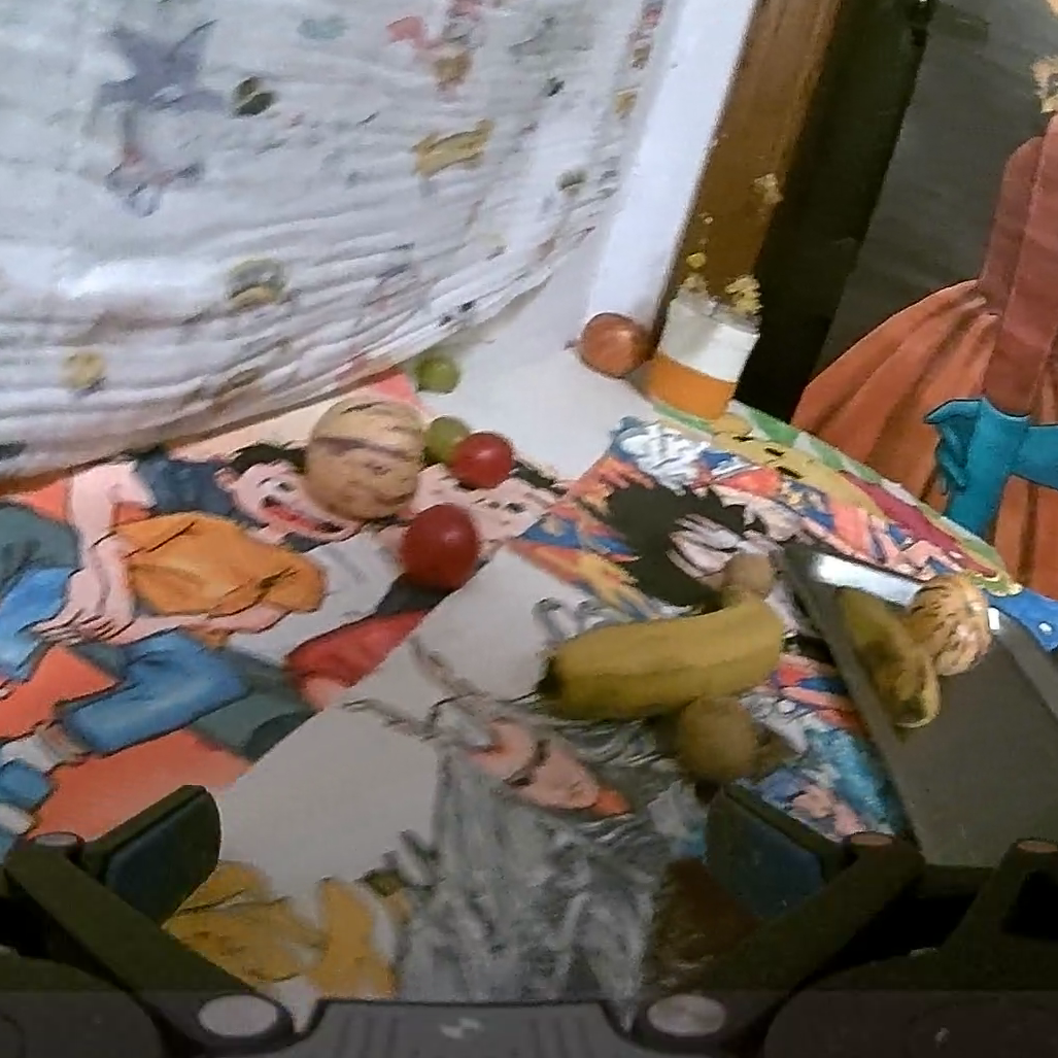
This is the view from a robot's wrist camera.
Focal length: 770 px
Operator: Picture-wise, does getting the tray @ 1013,761 to the red tomato @ 441,539 require moving it down or up?
Robot: Up.
Operator: Is the red tomato @ 441,539 too wide to fit between the fingers when they open to 1.7 cm? Write 1 for yes and 0 for no.
Robot: 1
Operator: Across the image, toward the tray @ 1013,761, which way does the red tomato @ 441,539 need to go? Left or right?
Robot: Right.
